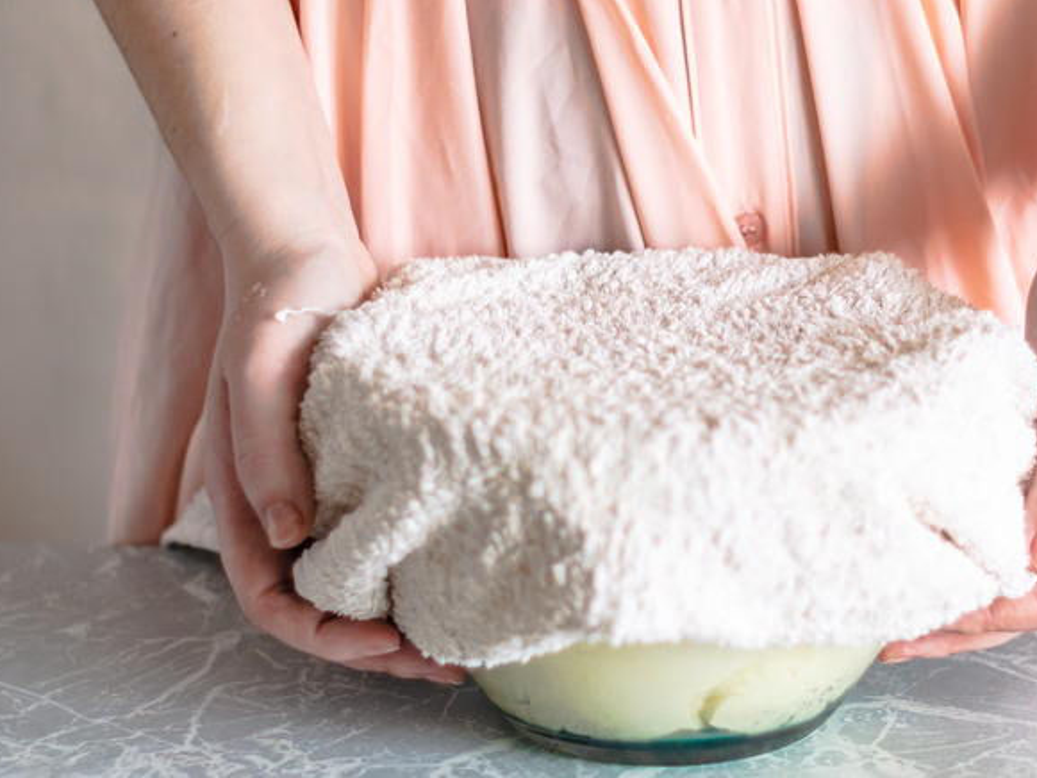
For this image, determine the depth of the glass bowl at pixel [671, 696].
1. 601 mm
2. 395 mm
1
How far is the terry cloth towel at pixel [664, 452] located from the glass bowl at pixel [671, 696]?
1. 260 mm
2. 106 mm
3. 166 mm
2
